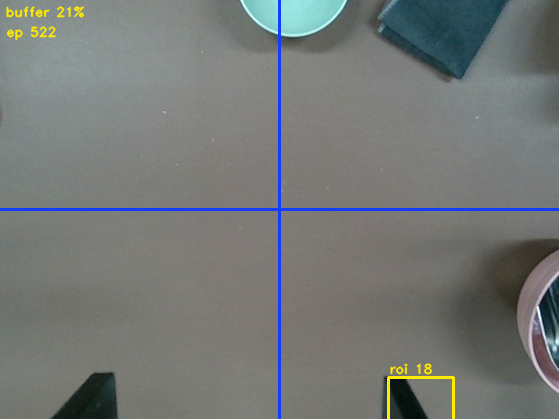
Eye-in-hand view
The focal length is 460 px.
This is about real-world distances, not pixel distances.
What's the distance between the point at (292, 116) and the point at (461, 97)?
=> 201 mm.
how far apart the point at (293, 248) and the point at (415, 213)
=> 158 mm.
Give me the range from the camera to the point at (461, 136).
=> 545 mm.
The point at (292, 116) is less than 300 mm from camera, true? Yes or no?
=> No.
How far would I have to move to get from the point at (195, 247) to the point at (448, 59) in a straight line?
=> 374 mm.
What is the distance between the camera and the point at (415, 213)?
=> 563 mm.
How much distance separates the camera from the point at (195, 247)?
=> 575 mm.
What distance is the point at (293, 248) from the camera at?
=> 573 mm.
